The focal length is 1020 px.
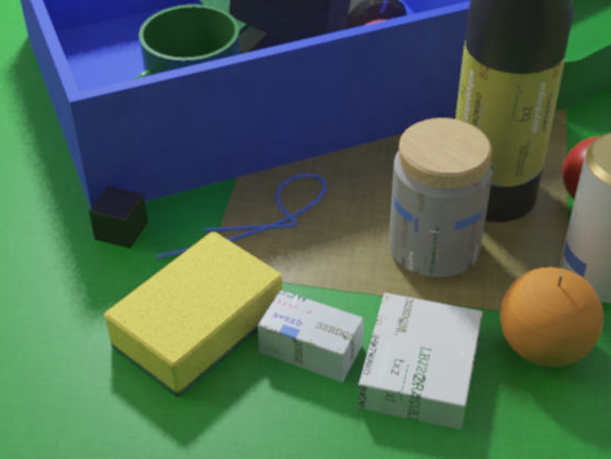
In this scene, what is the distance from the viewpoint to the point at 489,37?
2.446 feet

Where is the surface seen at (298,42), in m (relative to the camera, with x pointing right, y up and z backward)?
(-0.006, 0.154, -0.841)

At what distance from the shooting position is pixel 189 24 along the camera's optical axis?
906 mm

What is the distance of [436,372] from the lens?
712mm

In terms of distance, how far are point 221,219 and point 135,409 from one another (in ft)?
0.662

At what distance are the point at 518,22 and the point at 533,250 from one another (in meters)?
0.198

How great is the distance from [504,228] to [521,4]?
0.204 meters

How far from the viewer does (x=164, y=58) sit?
33.02 inches

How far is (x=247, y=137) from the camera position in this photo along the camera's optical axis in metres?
0.878

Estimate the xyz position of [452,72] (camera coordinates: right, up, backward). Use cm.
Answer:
(13.2, 14.1, -91.9)

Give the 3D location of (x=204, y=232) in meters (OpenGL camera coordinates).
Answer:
(-0.085, -0.003, -0.853)

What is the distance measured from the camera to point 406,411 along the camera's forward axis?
0.712 metres

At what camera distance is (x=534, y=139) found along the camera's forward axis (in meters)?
0.804

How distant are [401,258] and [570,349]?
6.24 inches

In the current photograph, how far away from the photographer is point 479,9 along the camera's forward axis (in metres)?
0.745

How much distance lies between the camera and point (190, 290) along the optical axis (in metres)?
0.754

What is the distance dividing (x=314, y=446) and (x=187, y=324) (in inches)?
4.88

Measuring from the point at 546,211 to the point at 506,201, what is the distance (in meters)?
0.047
